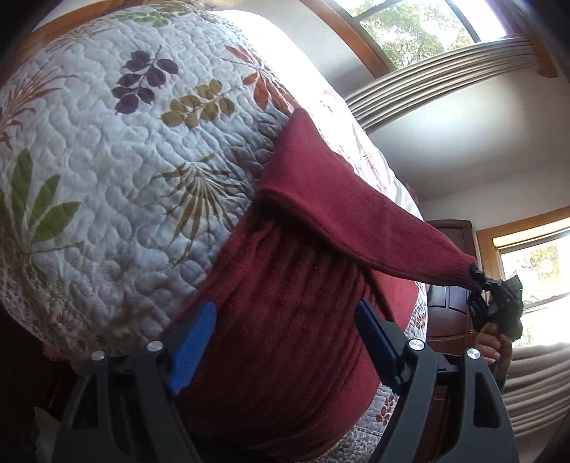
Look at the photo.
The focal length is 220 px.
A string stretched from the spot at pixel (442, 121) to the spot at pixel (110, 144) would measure 1.987 metres.
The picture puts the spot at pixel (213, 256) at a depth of 0.189 metres.
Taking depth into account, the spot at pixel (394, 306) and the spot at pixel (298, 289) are 0.239 metres apart.
